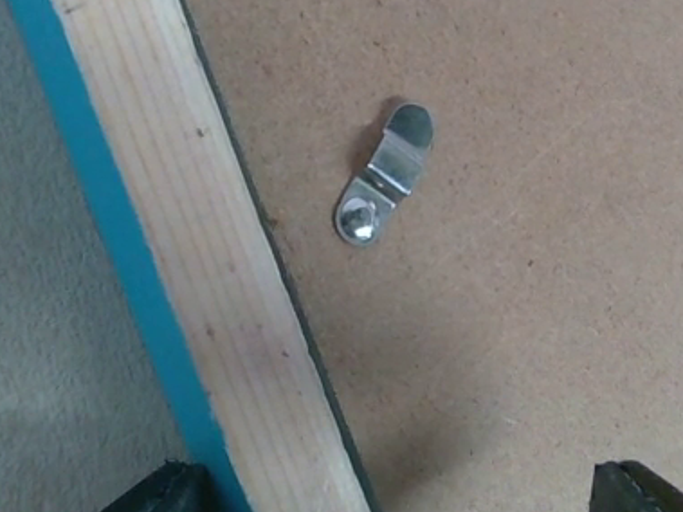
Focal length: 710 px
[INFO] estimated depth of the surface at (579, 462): 12.8 cm
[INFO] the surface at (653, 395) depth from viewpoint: 13.7 cm
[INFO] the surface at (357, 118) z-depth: 11.8 cm
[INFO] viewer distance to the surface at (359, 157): 11.8 cm
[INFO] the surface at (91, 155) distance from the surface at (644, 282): 11.4 cm
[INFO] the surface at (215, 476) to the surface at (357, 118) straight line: 6.1 cm
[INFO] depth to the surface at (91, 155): 8.8 cm
